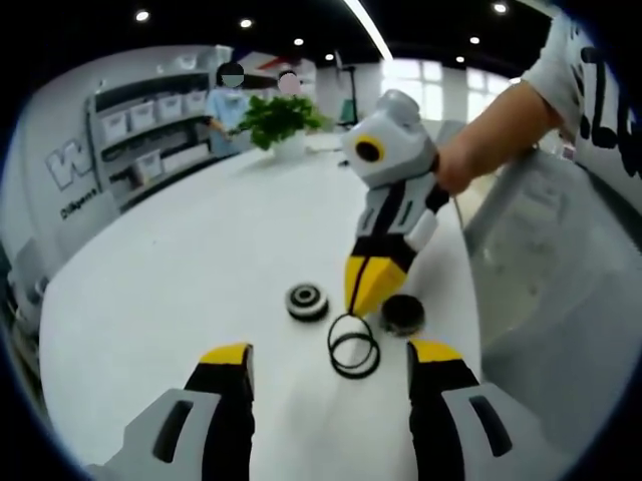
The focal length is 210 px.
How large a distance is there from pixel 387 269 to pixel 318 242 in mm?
177

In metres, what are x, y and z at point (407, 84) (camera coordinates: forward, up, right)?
(3.148, 3.248, 1.616)

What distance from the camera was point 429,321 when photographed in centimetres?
18.7

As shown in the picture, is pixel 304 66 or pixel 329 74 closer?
pixel 304 66

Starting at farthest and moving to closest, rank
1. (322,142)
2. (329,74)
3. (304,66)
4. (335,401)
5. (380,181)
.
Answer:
(329,74), (304,66), (322,142), (380,181), (335,401)

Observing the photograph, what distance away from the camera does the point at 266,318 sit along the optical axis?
0.680 feet

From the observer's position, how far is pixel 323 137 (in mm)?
1419

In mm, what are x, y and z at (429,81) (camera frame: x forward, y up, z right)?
(2940, 3291, 2048)

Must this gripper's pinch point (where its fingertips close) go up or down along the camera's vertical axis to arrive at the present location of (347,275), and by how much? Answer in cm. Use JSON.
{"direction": "up", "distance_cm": 3.4}

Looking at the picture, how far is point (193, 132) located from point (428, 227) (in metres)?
2.977

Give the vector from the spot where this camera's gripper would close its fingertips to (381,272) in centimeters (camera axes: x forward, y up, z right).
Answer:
(3.3, 4.0, 3.6)

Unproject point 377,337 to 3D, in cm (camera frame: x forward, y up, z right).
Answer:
(18.1, -8.4, 4.7)

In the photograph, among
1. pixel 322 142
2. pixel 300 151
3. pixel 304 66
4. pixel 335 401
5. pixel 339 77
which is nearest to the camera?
pixel 335 401

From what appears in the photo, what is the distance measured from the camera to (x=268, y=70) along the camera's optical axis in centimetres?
247.1

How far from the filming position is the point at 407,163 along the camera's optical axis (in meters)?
0.163

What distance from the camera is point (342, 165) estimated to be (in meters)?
0.671

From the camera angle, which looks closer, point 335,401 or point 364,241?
point 335,401

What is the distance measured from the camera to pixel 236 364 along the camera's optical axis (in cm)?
7.9

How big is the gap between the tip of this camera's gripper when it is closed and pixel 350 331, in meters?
0.079

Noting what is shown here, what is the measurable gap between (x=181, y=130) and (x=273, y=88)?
1.665m

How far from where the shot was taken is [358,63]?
3230mm

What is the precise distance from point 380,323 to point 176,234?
43.9 cm

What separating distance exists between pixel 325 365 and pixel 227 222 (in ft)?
1.139

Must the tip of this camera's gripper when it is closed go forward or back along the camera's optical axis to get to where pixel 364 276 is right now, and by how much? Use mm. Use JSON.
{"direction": "forward", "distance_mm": 45}

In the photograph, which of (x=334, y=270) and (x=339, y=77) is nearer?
(x=334, y=270)

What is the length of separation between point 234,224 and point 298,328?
10.83 inches

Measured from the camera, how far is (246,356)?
89 millimetres
